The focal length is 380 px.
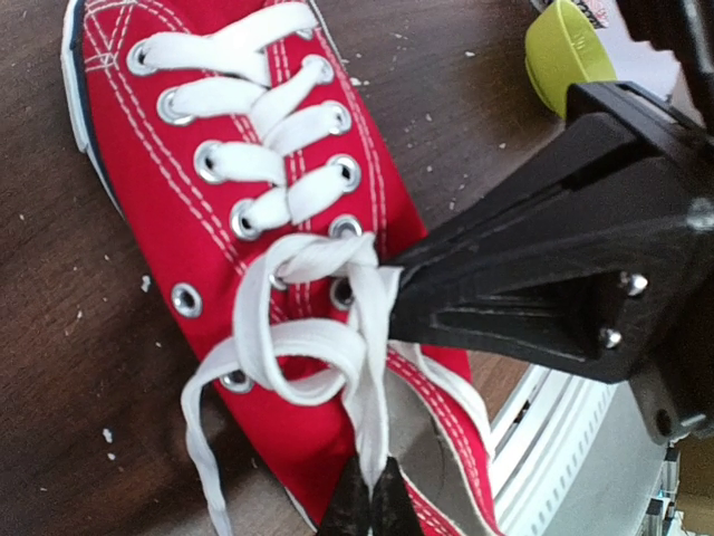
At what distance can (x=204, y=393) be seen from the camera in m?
0.111

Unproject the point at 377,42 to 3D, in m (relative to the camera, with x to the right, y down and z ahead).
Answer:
(0.006, -0.118, 0.163)

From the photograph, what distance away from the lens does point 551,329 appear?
94 mm

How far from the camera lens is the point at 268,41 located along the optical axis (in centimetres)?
8.2

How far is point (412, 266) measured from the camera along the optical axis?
8.6 centimetres

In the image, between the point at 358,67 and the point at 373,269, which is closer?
the point at 373,269

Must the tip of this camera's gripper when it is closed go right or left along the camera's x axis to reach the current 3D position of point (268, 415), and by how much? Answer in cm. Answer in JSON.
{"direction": "left", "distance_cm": 2.3}

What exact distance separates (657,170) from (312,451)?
0.099m

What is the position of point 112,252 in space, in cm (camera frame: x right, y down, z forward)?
(-7.8, -0.8, 9.7)

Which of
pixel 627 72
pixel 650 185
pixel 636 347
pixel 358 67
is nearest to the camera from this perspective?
pixel 650 185

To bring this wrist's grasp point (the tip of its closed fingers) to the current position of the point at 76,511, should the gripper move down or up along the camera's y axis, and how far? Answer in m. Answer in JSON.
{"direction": "down", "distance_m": 0.022}

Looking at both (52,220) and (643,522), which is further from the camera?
(643,522)

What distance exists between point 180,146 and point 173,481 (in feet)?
0.336

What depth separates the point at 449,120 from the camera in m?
0.186

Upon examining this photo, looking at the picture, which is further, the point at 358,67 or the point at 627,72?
the point at 627,72

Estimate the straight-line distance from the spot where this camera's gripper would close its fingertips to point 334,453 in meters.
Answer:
0.017

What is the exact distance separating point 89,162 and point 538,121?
278mm

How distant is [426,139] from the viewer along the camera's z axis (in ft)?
0.574

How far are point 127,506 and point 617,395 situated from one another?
0.389 m

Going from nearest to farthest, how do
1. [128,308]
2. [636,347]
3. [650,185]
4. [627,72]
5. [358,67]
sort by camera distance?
[650,185], [636,347], [128,308], [358,67], [627,72]

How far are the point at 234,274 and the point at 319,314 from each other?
0.071ft

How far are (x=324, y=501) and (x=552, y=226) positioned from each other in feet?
0.286

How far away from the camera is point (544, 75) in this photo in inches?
8.75

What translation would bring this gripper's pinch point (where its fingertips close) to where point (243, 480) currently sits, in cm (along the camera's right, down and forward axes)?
(-4.4, 1.7, 2.1)

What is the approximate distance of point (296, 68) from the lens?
0.087 m

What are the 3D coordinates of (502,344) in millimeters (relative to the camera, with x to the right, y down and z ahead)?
(35, 17, 93)

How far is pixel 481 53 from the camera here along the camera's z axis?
0.702ft
